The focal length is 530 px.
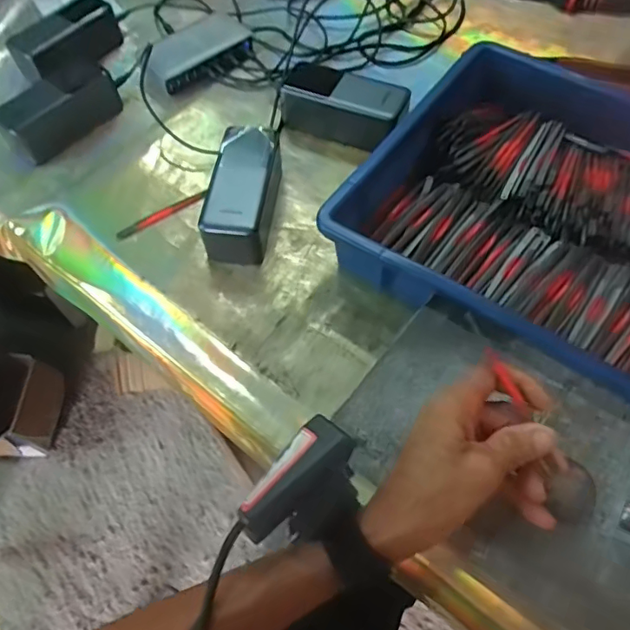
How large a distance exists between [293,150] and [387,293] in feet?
0.676

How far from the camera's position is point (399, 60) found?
62.8 cm

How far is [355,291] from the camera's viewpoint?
48.2 centimetres

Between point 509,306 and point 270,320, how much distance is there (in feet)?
0.661

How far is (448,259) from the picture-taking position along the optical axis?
0.462 metres

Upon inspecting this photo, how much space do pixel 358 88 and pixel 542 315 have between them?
0.939 ft

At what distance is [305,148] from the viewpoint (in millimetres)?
571

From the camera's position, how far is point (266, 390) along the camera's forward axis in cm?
44.3

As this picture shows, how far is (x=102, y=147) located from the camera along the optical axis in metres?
0.601

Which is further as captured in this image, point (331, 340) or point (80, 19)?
point (80, 19)

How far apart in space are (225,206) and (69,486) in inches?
27.68

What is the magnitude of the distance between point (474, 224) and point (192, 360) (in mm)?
276

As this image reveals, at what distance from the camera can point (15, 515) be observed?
0.915m

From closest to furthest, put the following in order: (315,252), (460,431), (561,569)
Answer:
(460,431) → (561,569) → (315,252)

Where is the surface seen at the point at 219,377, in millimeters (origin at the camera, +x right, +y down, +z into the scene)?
(-82, 54, 453)

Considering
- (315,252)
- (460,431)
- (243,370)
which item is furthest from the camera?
(315,252)

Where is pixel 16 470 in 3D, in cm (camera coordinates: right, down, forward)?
(-52.5, 27.4, 93.7)

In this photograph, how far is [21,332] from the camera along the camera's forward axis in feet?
3.130

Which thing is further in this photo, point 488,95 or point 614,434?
point 488,95

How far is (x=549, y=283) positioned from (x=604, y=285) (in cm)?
4.2

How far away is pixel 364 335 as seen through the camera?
457 millimetres

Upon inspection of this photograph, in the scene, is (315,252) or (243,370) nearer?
(243,370)

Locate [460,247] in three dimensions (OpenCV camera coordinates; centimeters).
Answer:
(12.7, -5.9, 46.5)
